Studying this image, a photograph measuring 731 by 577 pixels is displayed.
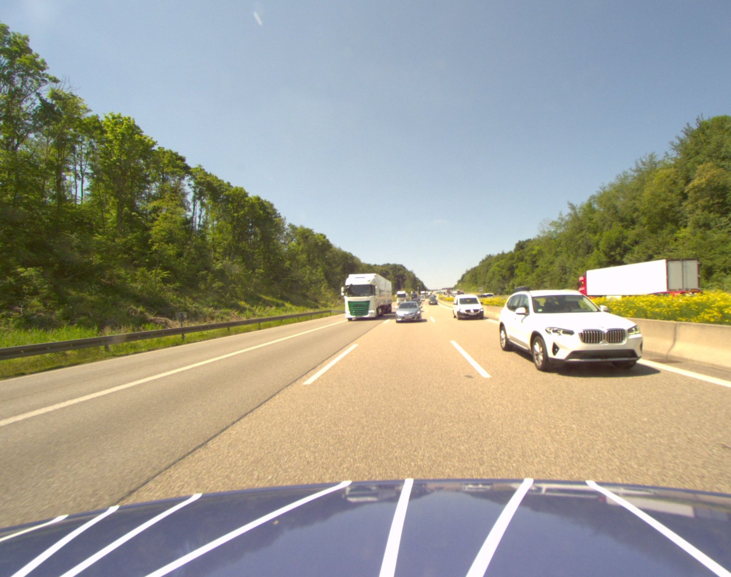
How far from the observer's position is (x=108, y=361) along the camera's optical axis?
12.7m

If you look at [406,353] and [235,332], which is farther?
[235,332]

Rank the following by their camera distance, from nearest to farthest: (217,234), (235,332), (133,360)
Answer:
(133,360)
(235,332)
(217,234)

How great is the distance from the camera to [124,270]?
50778mm

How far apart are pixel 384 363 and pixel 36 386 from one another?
808cm

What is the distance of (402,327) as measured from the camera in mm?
20508

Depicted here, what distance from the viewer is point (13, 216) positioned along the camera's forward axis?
123ft

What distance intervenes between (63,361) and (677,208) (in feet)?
245

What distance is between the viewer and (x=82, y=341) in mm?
13203

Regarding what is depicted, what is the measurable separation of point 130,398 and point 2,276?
104 ft

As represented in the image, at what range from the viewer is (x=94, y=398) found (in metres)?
7.43

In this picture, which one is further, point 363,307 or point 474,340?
point 363,307

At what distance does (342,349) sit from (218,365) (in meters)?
3.81

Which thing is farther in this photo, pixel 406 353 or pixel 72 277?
pixel 72 277

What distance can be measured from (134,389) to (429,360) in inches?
263

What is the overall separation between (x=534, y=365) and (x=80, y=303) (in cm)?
3806

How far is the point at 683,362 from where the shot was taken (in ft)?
21.8

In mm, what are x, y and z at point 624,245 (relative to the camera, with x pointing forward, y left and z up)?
(58821, -47079, 7741)

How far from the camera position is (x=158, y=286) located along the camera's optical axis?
1796 inches

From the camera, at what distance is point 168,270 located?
55.2 meters

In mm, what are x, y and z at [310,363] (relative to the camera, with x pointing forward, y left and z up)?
(10010, 1429, -2104)

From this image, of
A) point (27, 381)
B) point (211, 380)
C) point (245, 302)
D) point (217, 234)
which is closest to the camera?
point (211, 380)

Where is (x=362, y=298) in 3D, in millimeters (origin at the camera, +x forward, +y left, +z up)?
(28912, 10, -812)
